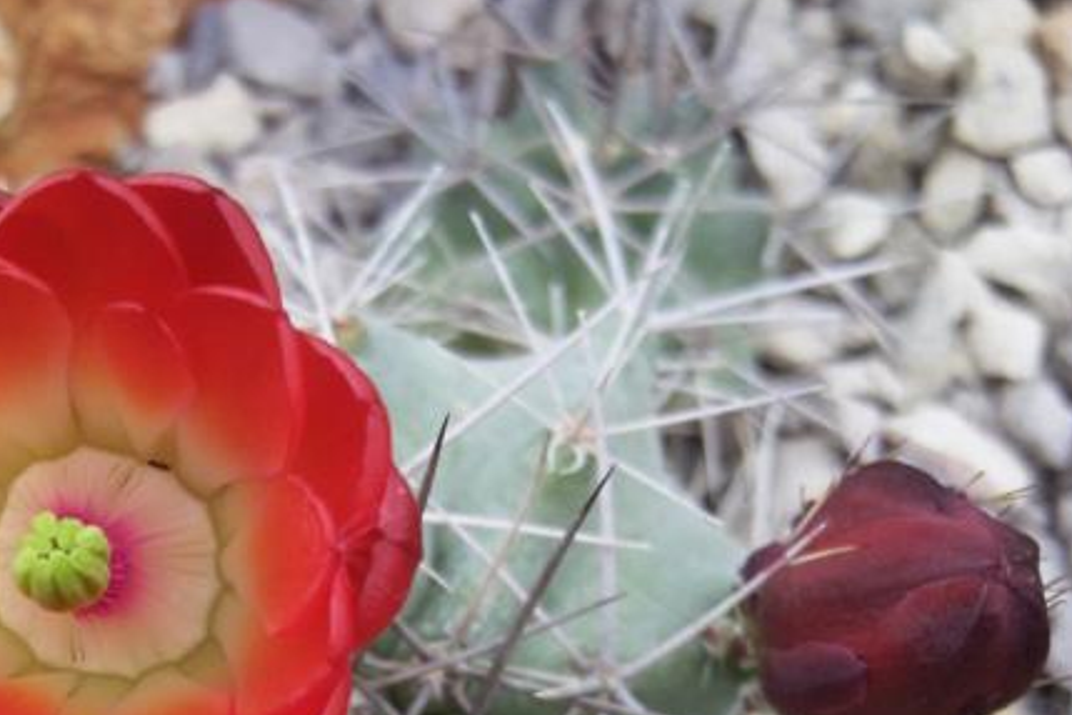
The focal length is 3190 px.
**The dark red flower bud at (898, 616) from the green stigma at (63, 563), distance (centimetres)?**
About 5.9 cm.

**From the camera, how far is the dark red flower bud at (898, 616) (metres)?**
Around 0.226 m.

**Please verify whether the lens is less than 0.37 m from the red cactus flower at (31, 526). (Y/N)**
Y

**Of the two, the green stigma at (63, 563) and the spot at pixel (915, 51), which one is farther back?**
The spot at pixel (915, 51) is the farther one.

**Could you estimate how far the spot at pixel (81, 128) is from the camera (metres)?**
It's about 0.368 m away.

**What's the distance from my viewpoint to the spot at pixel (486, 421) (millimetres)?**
Its depth is about 258 mm.

